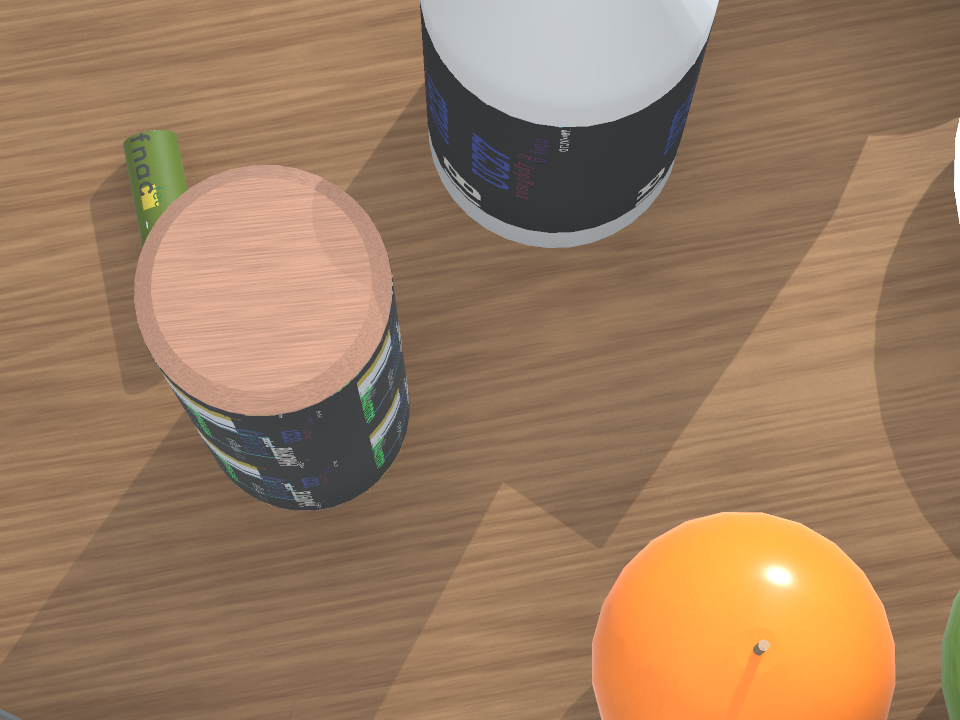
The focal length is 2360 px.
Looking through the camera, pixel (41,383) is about 612 mm away.
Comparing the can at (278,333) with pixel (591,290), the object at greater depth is pixel (591,290).
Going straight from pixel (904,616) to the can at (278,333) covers 205 mm.
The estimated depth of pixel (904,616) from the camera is 599 mm.
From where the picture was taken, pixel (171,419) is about 610 mm away.
